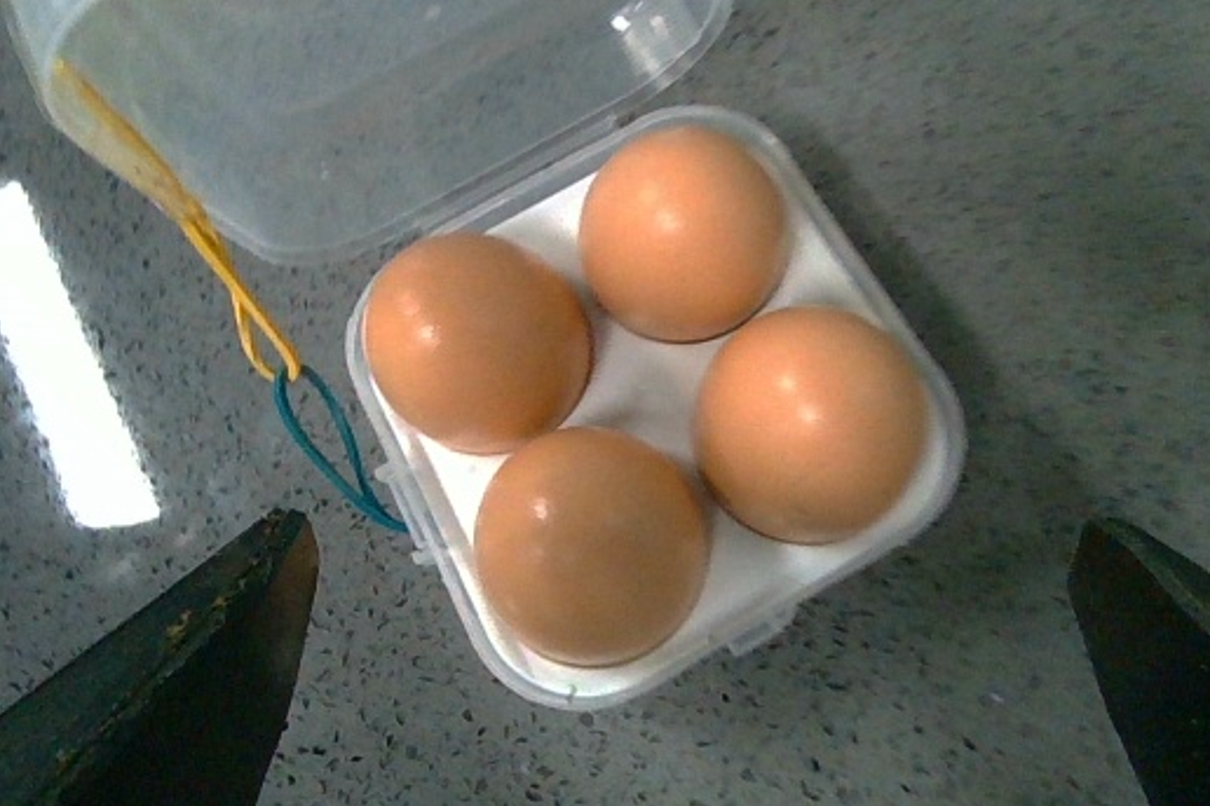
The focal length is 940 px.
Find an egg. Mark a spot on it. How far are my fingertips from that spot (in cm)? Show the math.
Where the fingertips would meet: pixel (674, 542), depth ≈ 10.0 cm
Egg: pixel (592, 530), depth ≈ 14.9 cm
Forward = object depth − fingertip depth = 14.9 − 10.0 = 4.9 cm
Right of the fingertips ≈ -0.9 cm
Down from the fingertips ≈ 0.9 cm
Straight-line distance = √(forward² + right² + down²) = √(4.9² + (-0.9)² + 0.9²) = 5.1 cm
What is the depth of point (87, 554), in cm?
21.9
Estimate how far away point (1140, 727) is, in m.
0.09
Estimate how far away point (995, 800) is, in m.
0.18
